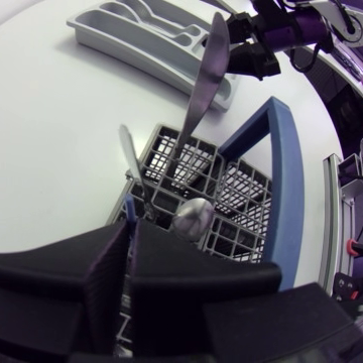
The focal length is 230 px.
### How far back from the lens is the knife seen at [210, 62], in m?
0.139 metres.

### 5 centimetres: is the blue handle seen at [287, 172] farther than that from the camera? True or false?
True.

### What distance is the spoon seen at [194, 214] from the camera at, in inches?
6.3 inches.

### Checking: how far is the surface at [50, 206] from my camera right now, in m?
0.253 metres.

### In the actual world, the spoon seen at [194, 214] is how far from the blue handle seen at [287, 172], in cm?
7.8 centimetres.

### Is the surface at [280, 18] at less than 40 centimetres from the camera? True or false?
True.

